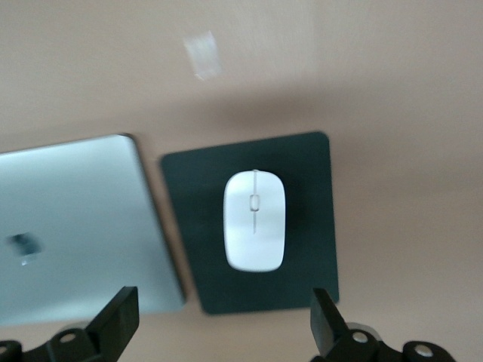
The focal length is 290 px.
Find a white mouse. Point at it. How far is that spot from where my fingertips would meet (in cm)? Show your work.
Where the fingertips would meet: at (225, 294), depth ≈ 16.4 cm
White mouse: at (253, 203), depth ≈ 27.8 cm
Ahead = object depth - fingertip depth = 27.8 - 16.4 = 11.4 cm
Right of the fingertips ≈ 2.0 cm
Down from the fingertips ≈ -4.4 cm
Distance = √(ahead² + right² + down²) = √(11.4² + 2.0² + (-4.4)²) = 12.4 cm
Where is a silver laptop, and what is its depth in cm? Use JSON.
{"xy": [81, 234], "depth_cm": 30.9}
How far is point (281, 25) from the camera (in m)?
0.228
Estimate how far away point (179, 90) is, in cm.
25.3
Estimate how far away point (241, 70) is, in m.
0.243
